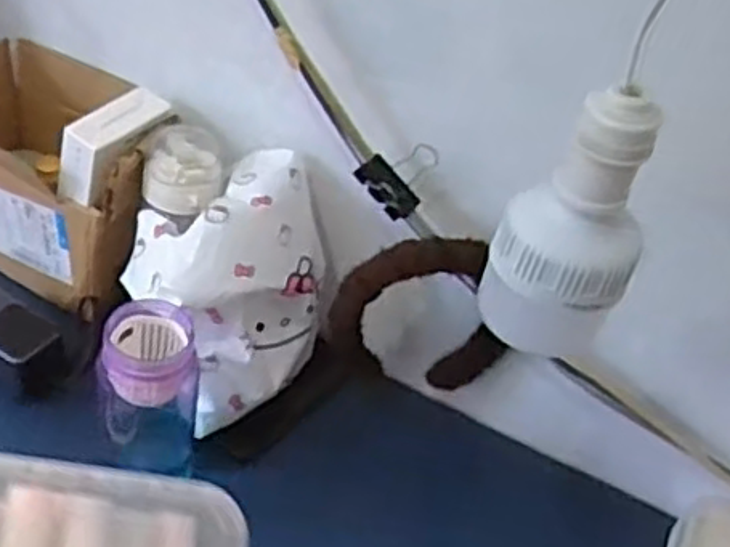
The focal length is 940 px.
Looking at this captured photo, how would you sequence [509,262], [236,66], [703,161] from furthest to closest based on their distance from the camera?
[236,66] → [703,161] → [509,262]

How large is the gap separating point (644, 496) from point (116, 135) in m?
0.539

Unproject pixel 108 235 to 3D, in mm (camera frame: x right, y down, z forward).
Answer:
(-219, -33, 786)

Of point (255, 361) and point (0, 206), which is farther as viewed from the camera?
point (0, 206)

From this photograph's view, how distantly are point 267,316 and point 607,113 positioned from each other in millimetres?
406

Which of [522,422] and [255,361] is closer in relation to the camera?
[255,361]

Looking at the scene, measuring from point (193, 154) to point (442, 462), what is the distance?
37.6cm

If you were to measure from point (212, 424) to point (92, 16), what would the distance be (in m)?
0.400

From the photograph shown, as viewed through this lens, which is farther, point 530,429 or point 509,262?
point 530,429

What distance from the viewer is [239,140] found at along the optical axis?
2.711 ft

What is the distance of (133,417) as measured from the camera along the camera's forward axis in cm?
70.7

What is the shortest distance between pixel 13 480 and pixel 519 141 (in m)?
0.561

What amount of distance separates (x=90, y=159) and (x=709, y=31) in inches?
18.51

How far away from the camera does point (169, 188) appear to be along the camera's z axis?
765 mm

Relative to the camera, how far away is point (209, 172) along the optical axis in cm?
76.5

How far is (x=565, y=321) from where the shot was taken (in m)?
0.515

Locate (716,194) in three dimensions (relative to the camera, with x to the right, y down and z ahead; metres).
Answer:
(0.246, -0.056, 0.712)

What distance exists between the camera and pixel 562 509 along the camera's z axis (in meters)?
0.879

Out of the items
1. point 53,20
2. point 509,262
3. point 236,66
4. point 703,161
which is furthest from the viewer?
point 53,20

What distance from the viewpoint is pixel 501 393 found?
86.9cm

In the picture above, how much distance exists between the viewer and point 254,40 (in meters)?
0.784

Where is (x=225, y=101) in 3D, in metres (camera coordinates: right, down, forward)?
(-0.124, -0.153, 0.833)

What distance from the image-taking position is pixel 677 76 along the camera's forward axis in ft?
2.291
